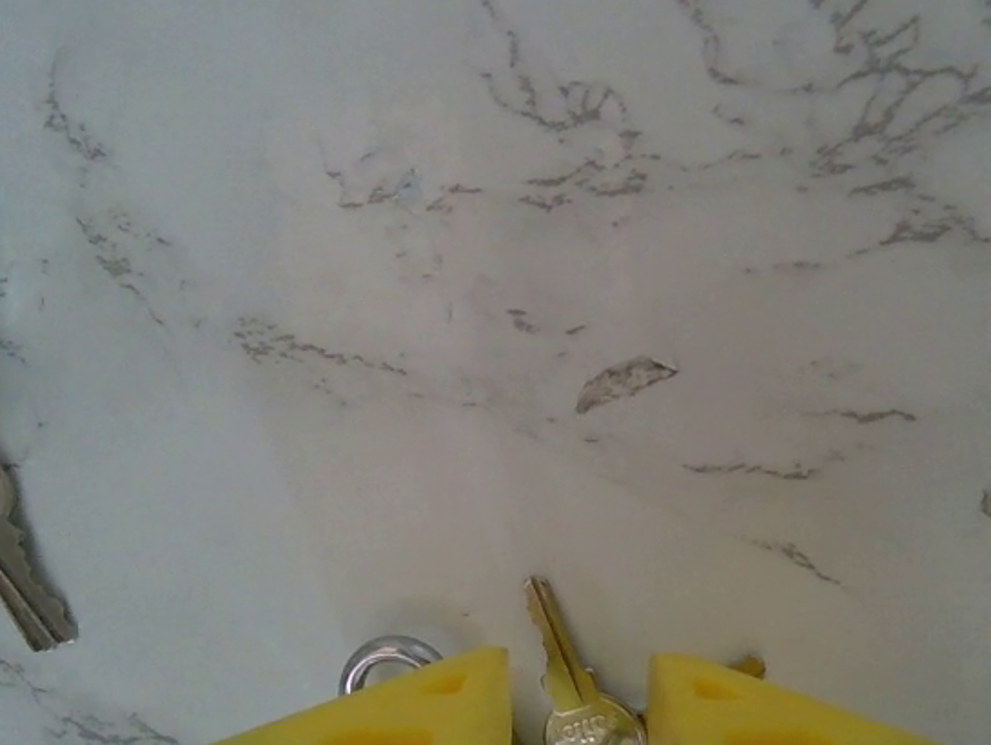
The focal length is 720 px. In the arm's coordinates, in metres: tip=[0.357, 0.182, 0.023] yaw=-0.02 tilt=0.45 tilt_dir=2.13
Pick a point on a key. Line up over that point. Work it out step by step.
Key: pixel (572, 689)
Going straight down, the gripper lands at: (598, 656)
Error right in the picture ≈ -0.004 m
Error up in the picture ≈ -0.005 m
Picture right, in the arm's axes = (cos(yaw), sin(yaw)) = (cos(-0.02), sin(-0.02)) = (1.000, -0.020)
Picture up, in the arm's axes = (-sin(yaw), cos(yaw)) = (0.020, 1.000)
Move = error right × picture right + error up × picture up = -0.004 × (1.000, -0.020) + (-0.005) × (0.020, 1.000) = (-0.004, -0.005) m
Goal = tip + move = (0.357, 0.182) + (-0.004, -0.005) = (0.353, 0.177) m
Length of the move = √((-0.004)² + (-0.005)²) = 0.006 m
Lined up to begin with (within 0.02 m)? 0.006 < 0.02, so yes
